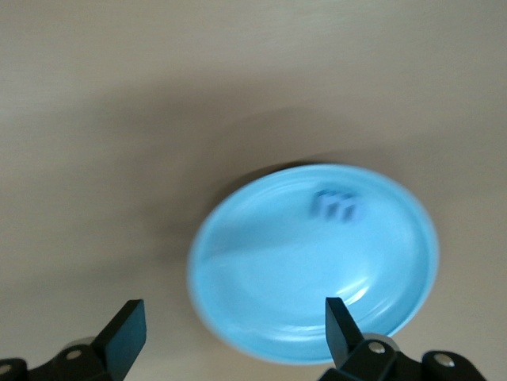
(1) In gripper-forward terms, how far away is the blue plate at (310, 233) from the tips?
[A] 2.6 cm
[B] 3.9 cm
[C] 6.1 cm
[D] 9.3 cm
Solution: [D] 9.3 cm
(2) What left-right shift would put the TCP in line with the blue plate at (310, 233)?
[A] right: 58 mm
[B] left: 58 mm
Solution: [A] right: 58 mm
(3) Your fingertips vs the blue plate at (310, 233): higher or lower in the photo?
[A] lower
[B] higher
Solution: [A] lower
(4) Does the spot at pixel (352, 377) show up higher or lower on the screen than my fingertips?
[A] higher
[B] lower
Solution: [B] lower
